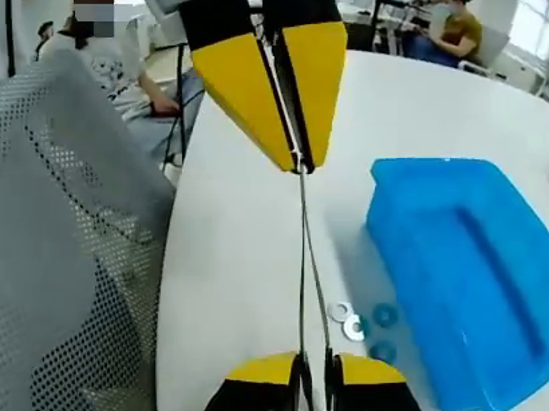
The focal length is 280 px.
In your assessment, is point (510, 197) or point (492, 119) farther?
point (492, 119)

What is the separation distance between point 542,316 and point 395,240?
13.3 centimetres

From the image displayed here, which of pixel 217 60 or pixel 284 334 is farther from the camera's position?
pixel 284 334

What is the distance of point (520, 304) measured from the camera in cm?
14.0

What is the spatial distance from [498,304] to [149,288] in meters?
0.262

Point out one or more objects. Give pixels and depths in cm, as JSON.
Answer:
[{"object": "small round washers", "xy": [346, 316], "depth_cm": 15.4}]

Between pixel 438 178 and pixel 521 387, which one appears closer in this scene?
pixel 521 387

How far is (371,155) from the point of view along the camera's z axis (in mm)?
273

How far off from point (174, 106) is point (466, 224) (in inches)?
33.69

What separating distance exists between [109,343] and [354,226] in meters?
0.193

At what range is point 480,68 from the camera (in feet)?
4.621

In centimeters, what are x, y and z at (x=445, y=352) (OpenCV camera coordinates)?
(8.1, 7.2, 10.6)

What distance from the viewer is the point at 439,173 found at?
18.5cm

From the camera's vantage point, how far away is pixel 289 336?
148 mm

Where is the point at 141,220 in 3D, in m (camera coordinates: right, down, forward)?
(-0.110, 0.011, 0.215)

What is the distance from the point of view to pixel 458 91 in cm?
46.9

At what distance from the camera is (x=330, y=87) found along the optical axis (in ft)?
0.241

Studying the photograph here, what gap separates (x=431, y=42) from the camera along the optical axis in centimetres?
145.6
